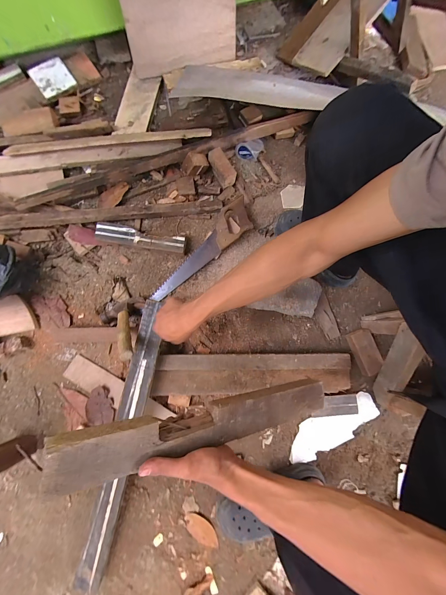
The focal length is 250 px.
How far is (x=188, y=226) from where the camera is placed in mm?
729

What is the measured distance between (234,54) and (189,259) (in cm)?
72.8

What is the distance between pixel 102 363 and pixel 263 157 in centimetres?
77.2

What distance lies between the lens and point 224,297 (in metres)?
0.403

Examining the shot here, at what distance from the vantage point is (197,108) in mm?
766

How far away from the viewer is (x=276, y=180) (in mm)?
796

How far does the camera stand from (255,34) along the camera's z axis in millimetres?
873

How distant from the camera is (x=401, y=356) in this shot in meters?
0.586

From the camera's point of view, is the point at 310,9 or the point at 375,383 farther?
the point at 310,9

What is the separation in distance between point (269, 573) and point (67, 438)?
0.663 meters

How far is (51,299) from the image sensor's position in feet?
2.202

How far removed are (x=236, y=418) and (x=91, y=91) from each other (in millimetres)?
965

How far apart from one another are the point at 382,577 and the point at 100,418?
608 millimetres

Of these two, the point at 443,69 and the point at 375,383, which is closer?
the point at 375,383

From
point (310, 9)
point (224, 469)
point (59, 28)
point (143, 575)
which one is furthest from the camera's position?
point (310, 9)

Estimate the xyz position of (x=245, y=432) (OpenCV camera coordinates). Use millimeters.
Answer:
(38, 226, 419)

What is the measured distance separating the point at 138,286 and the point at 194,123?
528 millimetres

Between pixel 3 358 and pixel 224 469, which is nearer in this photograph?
pixel 224 469

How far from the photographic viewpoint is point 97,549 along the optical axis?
560 millimetres

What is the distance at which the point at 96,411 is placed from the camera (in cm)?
63.1

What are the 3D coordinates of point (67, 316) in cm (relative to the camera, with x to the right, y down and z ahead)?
(-42.0, 5.0, 66.9)

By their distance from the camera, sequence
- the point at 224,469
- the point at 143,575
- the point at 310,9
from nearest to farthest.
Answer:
1. the point at 224,469
2. the point at 143,575
3. the point at 310,9

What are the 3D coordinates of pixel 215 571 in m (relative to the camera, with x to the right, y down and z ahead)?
(-0.018, 0.669, 0.612)
